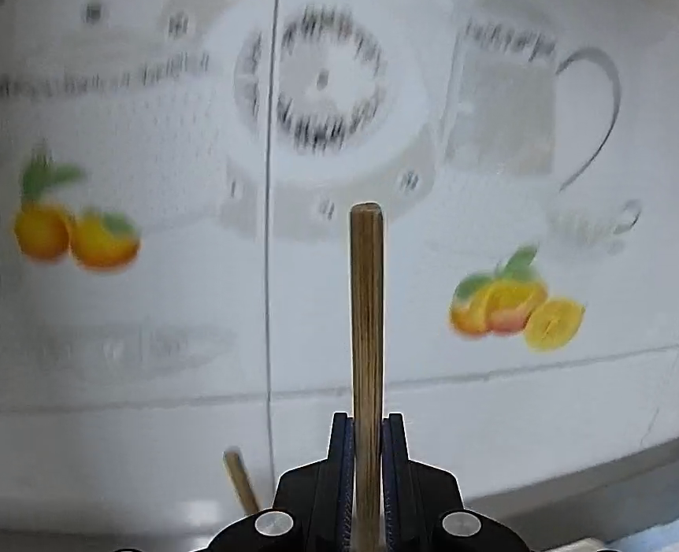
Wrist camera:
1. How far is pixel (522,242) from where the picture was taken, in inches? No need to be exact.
10 in
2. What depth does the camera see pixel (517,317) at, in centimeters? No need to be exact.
28 cm
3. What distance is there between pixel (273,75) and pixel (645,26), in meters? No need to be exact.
0.22 m
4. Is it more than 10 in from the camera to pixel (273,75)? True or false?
false
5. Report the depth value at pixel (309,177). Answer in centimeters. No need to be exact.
22 cm
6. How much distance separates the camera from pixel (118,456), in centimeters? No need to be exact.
25 cm
